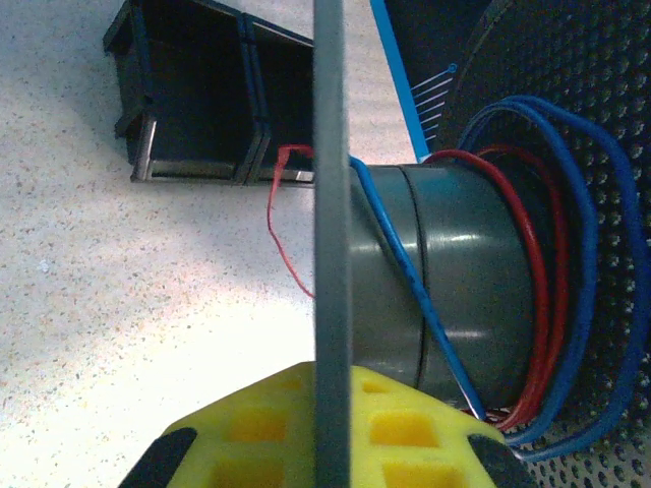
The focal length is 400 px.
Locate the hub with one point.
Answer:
(458, 295)

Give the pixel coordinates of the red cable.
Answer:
(280, 163)

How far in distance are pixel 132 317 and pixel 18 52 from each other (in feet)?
0.825

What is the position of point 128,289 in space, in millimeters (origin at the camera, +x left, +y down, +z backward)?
(184, 43, -368)

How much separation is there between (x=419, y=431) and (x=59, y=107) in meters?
0.414

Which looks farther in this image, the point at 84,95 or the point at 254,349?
the point at 254,349

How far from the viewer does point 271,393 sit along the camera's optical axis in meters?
0.076

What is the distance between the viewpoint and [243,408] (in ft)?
0.236

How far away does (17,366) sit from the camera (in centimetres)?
30.2

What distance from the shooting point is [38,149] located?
13.26 inches

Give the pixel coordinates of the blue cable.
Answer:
[407, 272]

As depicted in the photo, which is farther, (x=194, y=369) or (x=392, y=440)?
(x=194, y=369)

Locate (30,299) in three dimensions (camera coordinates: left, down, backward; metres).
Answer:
(0.237, 0.045, -0.314)

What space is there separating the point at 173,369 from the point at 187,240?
131 millimetres

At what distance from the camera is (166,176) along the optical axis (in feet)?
1.246

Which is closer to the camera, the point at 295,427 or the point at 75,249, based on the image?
the point at 295,427

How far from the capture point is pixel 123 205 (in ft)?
1.243

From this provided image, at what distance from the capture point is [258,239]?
483mm

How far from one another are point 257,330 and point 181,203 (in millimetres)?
166

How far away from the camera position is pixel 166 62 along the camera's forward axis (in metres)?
0.433
